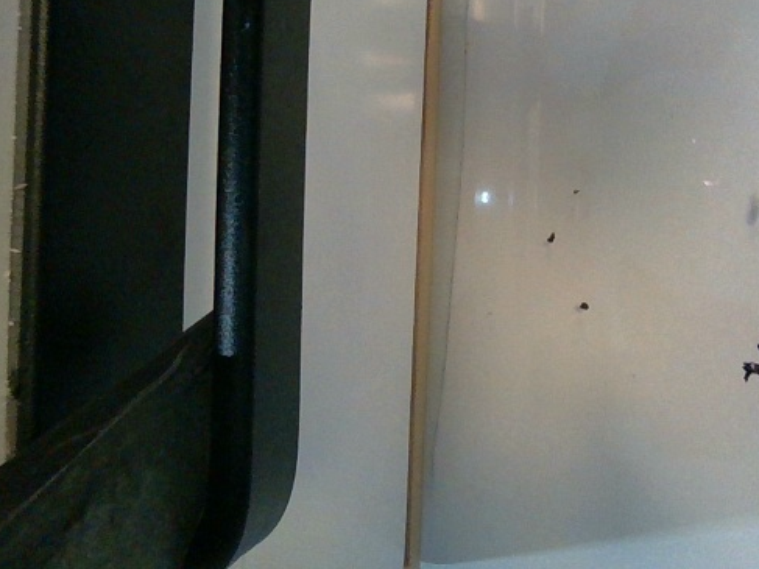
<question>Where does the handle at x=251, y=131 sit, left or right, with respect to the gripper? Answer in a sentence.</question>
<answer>I'd say left.</answer>
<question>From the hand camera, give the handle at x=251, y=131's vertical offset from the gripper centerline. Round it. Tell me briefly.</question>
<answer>Estimate: 4 centimeters up.</answer>
